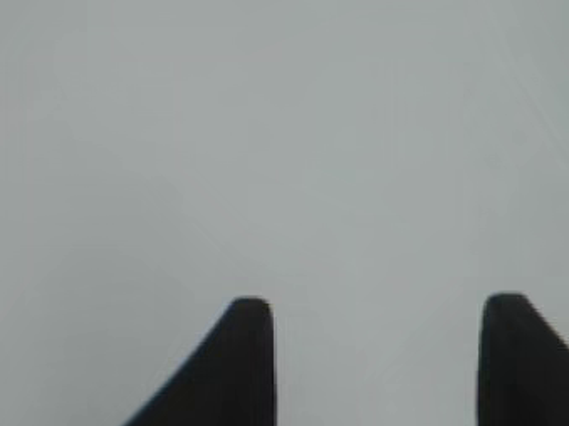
the spot at pixel column 52, row 10 camera depth (centimetres): 58.4
farther object (the spot at pixel column 205, row 420 | the spot at pixel column 464, row 339): spot at pixel column 464, row 339
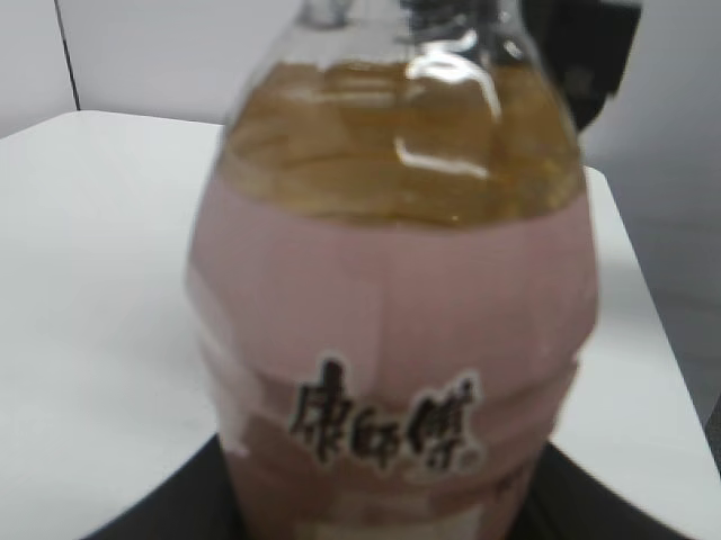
the spot at pixel column 670, row 510 camera depth (centimetres): 20.1
farther object (the spot at pixel column 122, row 520 | the spot at pixel column 62, row 284): spot at pixel column 62, row 284
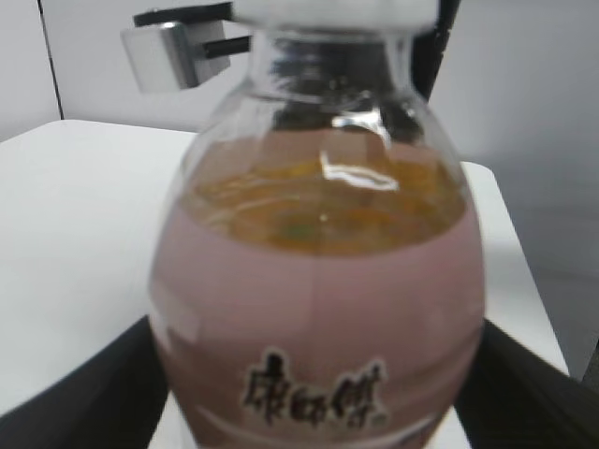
the spot at pixel column 532, row 372 camera depth (centimetres): 8.7
farther object (the spot at pixel column 466, row 398 | the spot at pixel column 90, row 55): spot at pixel column 90, row 55
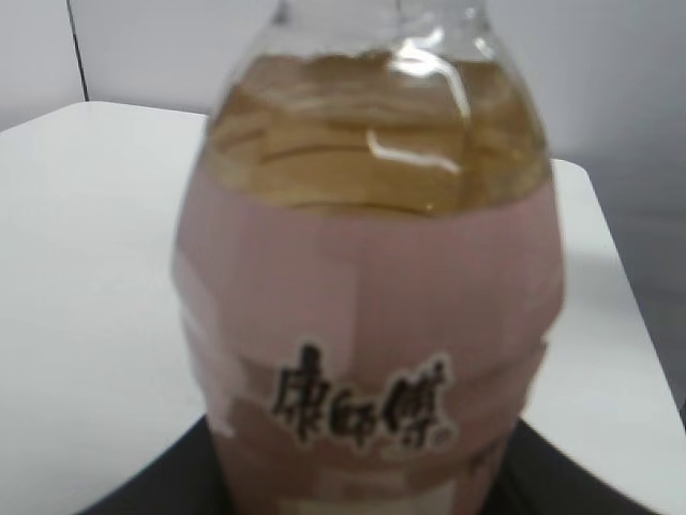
the spot at pixel column 564, row 92 camera depth (centimetres): 47.2
farther object (the spot at pixel column 55, row 234 | the spot at pixel column 155, row 444): spot at pixel column 55, row 234
